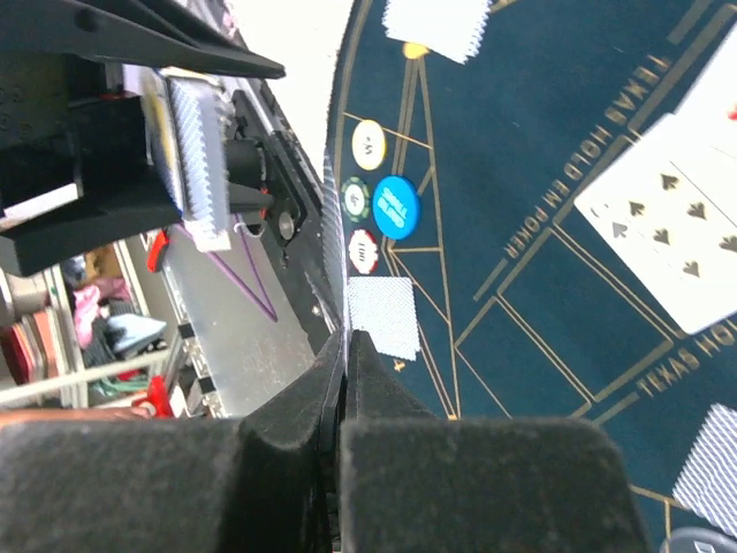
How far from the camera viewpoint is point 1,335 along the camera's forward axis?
1879 millimetres

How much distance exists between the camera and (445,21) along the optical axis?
0.30 metres

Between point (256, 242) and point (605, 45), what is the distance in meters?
0.46

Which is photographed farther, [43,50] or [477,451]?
[43,50]

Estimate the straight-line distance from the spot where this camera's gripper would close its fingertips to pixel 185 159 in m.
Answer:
0.11

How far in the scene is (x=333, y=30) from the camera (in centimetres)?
39.7

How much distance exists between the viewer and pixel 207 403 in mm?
850

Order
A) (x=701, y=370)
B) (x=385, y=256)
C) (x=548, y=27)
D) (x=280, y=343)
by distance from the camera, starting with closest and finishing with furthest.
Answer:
(x=701, y=370) → (x=548, y=27) → (x=385, y=256) → (x=280, y=343)

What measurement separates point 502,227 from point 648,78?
0.370 feet

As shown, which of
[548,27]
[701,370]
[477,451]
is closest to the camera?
[477,451]

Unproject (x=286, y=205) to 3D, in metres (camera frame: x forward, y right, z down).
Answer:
(0.503, -0.096, -0.082)

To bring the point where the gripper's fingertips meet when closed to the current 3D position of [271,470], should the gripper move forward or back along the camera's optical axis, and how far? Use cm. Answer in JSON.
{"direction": "back", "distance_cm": 10.3}

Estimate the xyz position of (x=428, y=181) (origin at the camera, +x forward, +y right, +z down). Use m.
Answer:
(0.338, 0.042, -0.073)

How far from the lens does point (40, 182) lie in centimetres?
20.7

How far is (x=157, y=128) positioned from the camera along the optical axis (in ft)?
0.71

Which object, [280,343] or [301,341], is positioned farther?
[280,343]

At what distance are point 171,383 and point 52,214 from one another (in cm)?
93.0

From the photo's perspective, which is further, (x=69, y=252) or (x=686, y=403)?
(x=686, y=403)

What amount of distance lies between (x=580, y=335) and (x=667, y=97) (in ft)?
0.44

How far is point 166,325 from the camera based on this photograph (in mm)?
2049

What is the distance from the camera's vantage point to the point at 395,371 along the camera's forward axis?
0.41m

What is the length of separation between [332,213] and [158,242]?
59.9 cm

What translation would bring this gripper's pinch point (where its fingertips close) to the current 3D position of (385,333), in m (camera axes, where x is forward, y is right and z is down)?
(0.264, 0.018, 0.029)

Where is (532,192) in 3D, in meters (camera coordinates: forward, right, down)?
(0.275, 0.098, -0.053)

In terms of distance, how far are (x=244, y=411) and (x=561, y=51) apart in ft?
2.22

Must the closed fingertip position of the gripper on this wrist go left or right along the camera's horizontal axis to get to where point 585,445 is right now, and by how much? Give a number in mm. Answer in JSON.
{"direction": "right", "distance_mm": 21}

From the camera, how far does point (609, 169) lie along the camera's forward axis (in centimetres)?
23.8
